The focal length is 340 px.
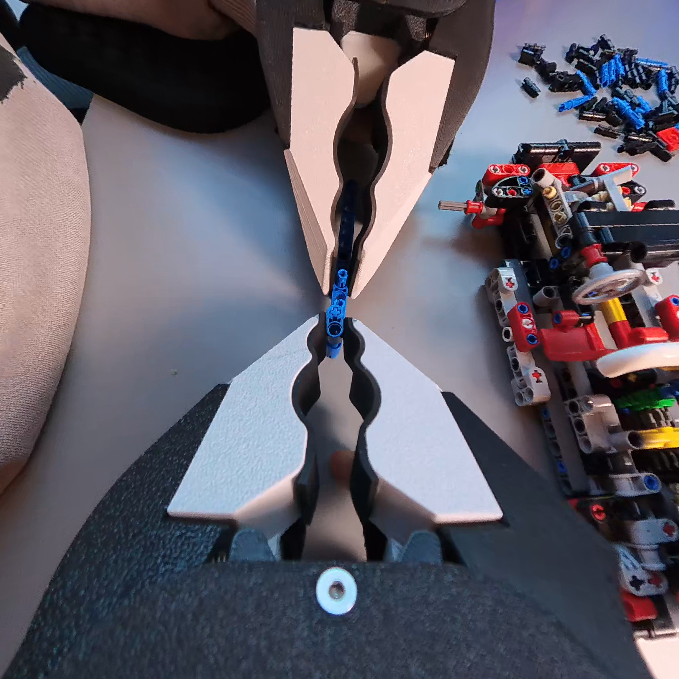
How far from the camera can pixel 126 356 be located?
0.536 ft

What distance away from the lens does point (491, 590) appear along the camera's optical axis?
4.8cm

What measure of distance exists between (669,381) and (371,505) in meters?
0.137

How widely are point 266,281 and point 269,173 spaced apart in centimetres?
7.8

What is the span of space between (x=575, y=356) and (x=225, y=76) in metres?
0.255

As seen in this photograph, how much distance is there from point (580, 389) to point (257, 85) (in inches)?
10.15

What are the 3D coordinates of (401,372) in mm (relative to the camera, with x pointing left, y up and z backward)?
(-19, -10, -101)

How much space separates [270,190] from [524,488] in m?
0.202

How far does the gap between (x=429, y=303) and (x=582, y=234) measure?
72 mm

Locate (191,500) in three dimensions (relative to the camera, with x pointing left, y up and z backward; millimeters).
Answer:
(29, -31, -64)

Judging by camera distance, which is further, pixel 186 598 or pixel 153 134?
pixel 153 134

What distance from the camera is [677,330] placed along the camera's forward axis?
165 mm

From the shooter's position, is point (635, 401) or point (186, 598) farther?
point (635, 401)

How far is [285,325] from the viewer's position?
17.5cm

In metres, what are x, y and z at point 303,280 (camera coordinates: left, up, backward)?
(0.020, 0.032, -0.186)

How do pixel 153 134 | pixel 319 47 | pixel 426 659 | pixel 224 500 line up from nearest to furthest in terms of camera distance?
pixel 426 659 → pixel 224 500 → pixel 319 47 → pixel 153 134

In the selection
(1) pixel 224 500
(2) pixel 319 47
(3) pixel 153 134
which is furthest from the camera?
(3) pixel 153 134

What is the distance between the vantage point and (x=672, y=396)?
13.1 centimetres

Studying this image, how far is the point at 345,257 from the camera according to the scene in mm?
170

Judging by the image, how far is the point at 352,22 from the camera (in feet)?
0.454

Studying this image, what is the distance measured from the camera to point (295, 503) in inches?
2.71

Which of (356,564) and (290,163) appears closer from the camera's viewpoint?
(356,564)

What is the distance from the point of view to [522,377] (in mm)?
161
